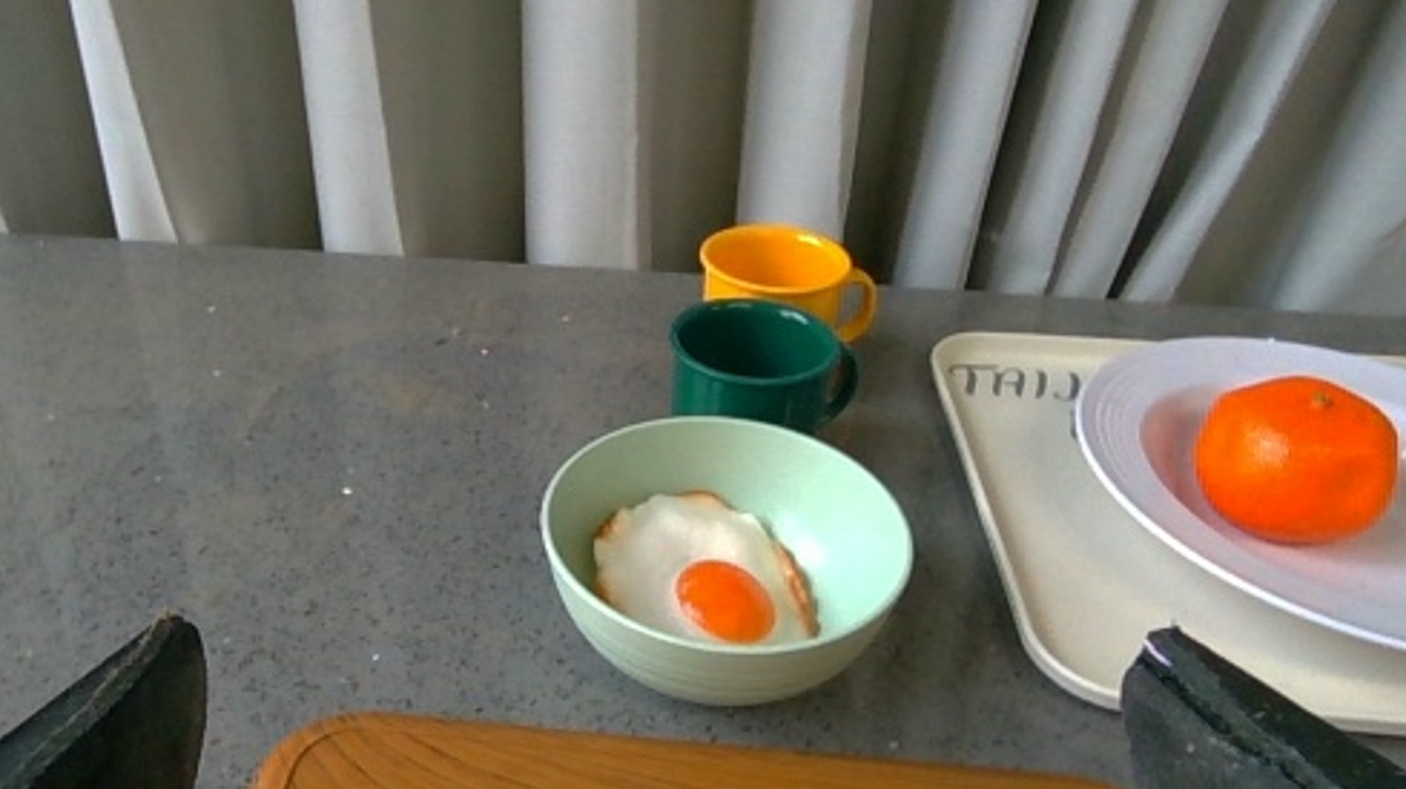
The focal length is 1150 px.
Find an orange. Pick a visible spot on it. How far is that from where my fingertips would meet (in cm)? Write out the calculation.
Where the fingertips would meet: at (652, 660), depth ≈ 10.2 cm
Orange: at (1295, 457), depth ≈ 45.0 cm
Ahead = object depth − fingertip depth = 45.0 − 10.2 = 34.8 cm
Right of the fingertips ≈ 28.5 cm
Down from the fingertips ≈ -0.6 cm
Distance = √(ahead² + right² + down²) = √(34.8² + 28.5² + (-0.6)²) = 45.0 cm
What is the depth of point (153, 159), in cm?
67.7
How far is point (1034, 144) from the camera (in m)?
0.637
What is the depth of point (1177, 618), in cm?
44.2
